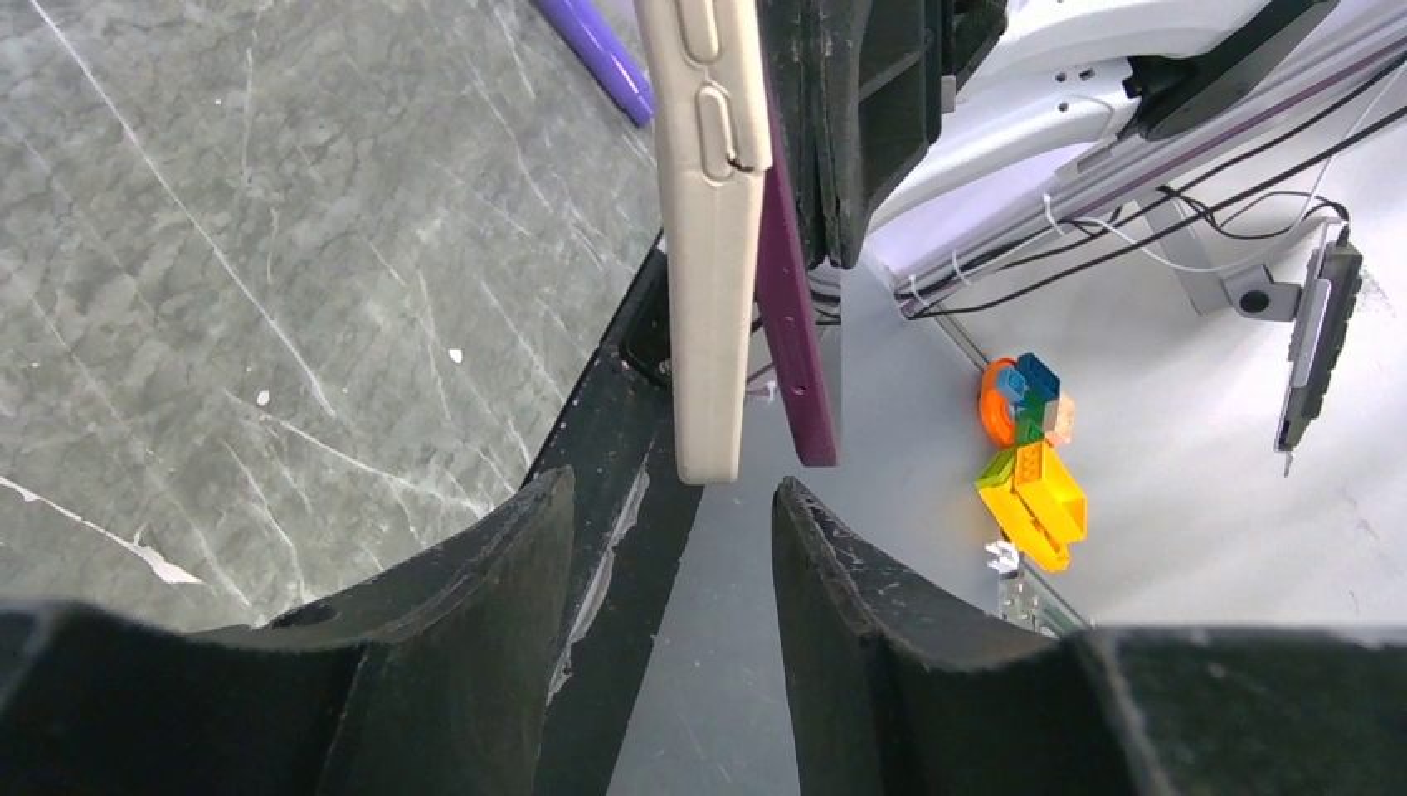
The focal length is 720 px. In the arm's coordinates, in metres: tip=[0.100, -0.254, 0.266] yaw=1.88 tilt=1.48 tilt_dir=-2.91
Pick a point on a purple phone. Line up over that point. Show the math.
Purple phone: at (793, 332)
Going straight down, the gripper lands at: (672, 486)
Offset right in the image ≈ -0.016 m (as if seen from straight overhead; perspective puts the point's pixel right of the landing spot)
Offset up in the image ≈ 0.003 m
Image right, in the arm's axes = (cos(yaw), sin(yaw)) = (cos(1.88), sin(1.88)) = (-0.304, 0.953)
Image up, in the arm's axes = (-sin(yaw), cos(yaw)) = (-0.953, -0.304)
Move = offset right × image right + offset up × image up = -0.016 × (-0.304, 0.953) + 0.003 × (-0.953, -0.304) = (0.002, -0.016) m
Goal = tip + move = (0.100, -0.254) + (0.002, -0.016) = (0.102, -0.270) m
Distance to move = √(0.002² + (-0.016)²) = 0.016 m
Lined up before the move (within 0.02 m)? 0.016 < 0.02, so yes
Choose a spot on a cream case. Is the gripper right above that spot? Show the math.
Cream case: at (710, 247)
Going straight down, the gripper lands at: (672, 486)
Offset right in the image ≈ -0.038 m (as if seen from straight overhead; perspective puts the point's pixel right of the landing spot)
Offset up in the image ≈ 0.002 m
Image right, in the arm's axes = (cos(yaw), sin(yaw)) = (cos(1.88), sin(1.88)) = (-0.304, 0.953)
Image up, in the arm's axes = (-sin(yaw), cos(yaw)) = (-0.953, -0.304)
Move = offset right × image right + offset up × image up = -0.038 × (-0.304, 0.953) + 0.002 × (-0.953, -0.304) = (0.010, -0.037) m
Goal = tip + move = (0.100, -0.254) + (0.010, -0.037) = (0.110, -0.291) m
Distance to move = √(0.010² + (-0.037)²) = 0.038 m
Lined up (within 0.02 m)? 0.038 ≥ 0.02, so no
